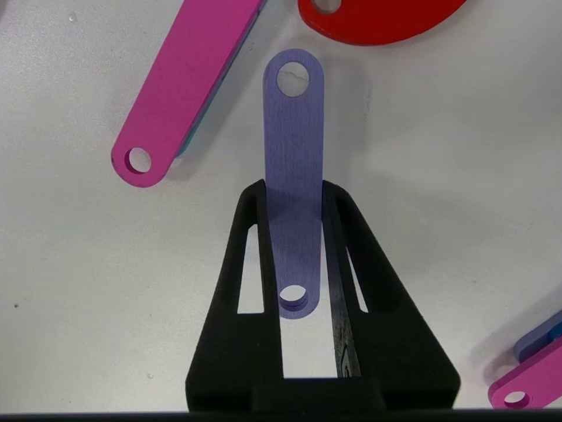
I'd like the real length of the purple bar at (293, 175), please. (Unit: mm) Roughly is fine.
I make the purple bar at (293, 175) about 91 millimeters.

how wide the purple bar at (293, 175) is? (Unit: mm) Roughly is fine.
I'd estimate 18 millimeters.

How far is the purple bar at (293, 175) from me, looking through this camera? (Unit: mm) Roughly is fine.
About 119 millimeters from the camera.

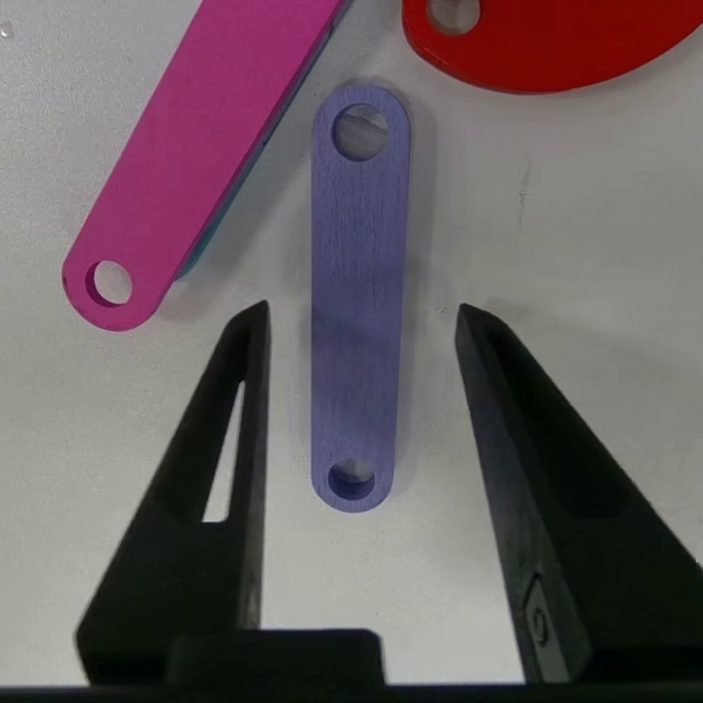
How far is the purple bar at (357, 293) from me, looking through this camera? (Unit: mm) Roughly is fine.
About 127 millimeters from the camera.

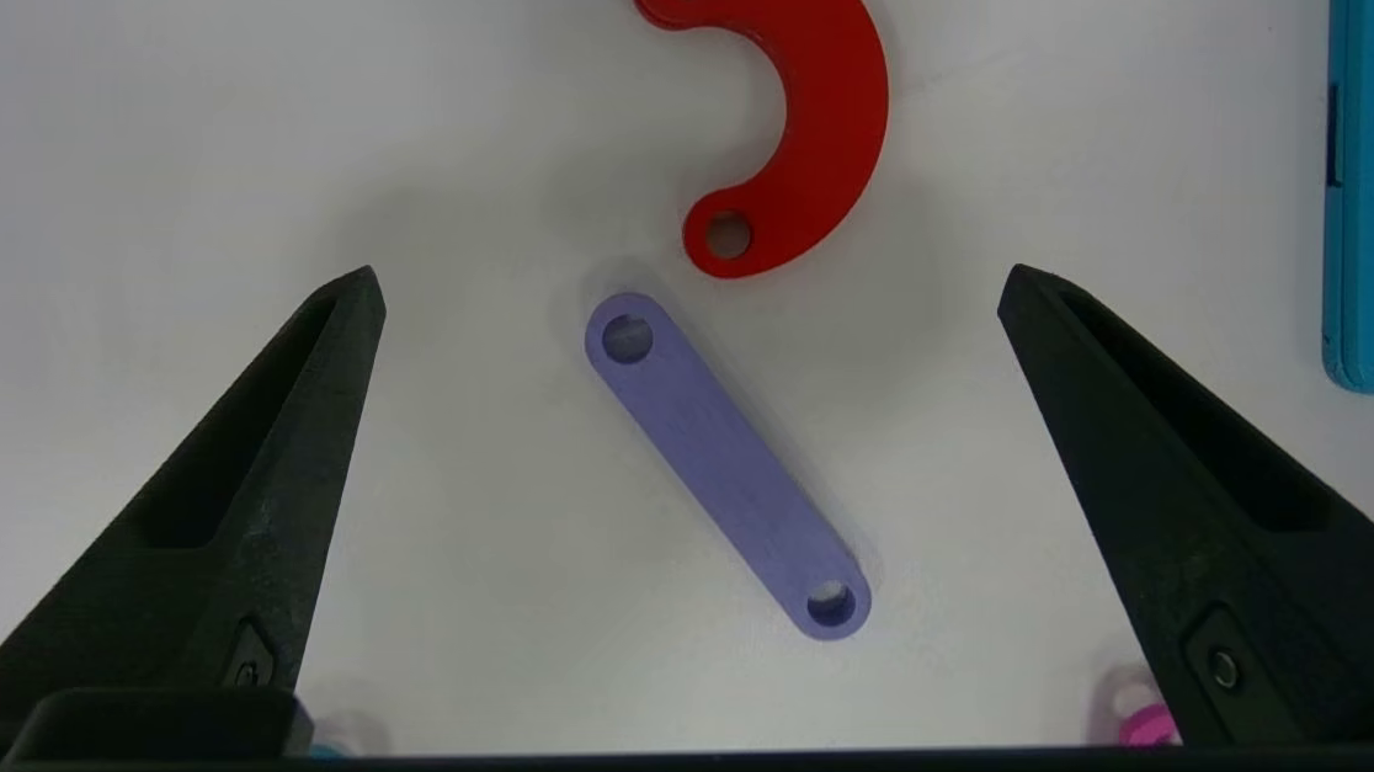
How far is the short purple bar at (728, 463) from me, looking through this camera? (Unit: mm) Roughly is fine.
About 163 millimeters from the camera.

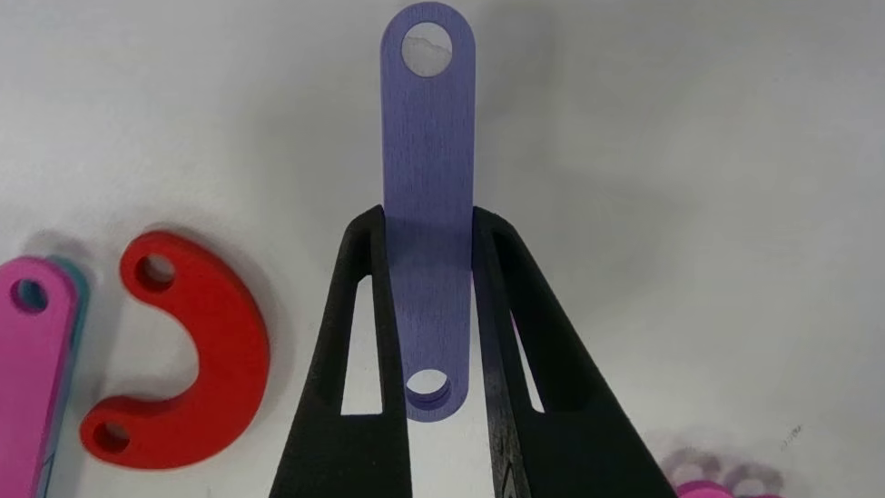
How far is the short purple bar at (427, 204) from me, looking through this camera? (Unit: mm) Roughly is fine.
About 123 millimeters from the camera.

